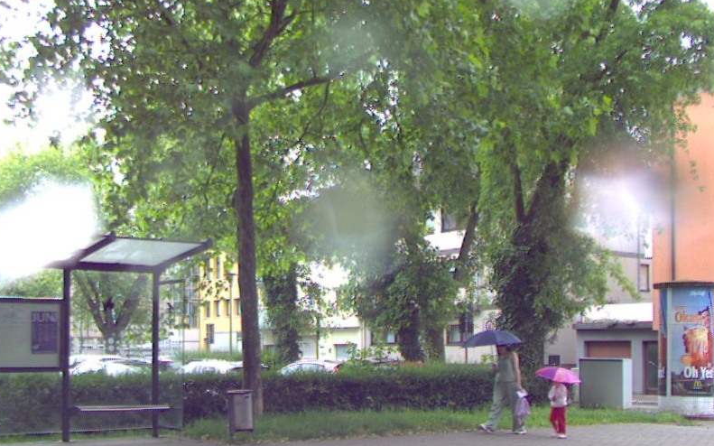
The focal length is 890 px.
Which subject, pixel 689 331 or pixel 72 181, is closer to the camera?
pixel 689 331

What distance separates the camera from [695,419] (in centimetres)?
1869

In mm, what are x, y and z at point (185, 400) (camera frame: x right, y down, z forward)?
(-3175, 3143, 16043)

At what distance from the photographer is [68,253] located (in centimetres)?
1242

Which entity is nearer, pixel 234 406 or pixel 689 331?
pixel 234 406

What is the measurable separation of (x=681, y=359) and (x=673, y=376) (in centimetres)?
40

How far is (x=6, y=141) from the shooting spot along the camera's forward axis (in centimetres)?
3912

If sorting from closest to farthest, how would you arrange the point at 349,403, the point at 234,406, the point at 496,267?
the point at 234,406 < the point at 349,403 < the point at 496,267

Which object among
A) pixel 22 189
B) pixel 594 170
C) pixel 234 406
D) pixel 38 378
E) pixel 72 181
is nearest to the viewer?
pixel 234 406

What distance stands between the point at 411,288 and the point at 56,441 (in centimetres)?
1495

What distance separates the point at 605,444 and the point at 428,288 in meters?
12.3

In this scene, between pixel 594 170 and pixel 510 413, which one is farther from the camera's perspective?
pixel 594 170

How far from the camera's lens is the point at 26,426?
13730 mm

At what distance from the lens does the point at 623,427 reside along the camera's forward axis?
16.1m

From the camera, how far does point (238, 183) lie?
15.2 metres

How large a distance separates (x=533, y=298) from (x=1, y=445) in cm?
1335

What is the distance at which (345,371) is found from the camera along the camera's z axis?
18379mm

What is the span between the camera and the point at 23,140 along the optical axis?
40.6m

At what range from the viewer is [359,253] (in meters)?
27.7

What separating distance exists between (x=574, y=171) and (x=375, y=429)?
32.7 ft

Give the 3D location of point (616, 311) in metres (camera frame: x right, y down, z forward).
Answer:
(10.57, 3.68, 39.60)

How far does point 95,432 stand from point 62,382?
34.9 inches

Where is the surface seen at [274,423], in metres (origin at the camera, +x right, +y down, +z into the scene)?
(-1.28, 3.01, 13.73)
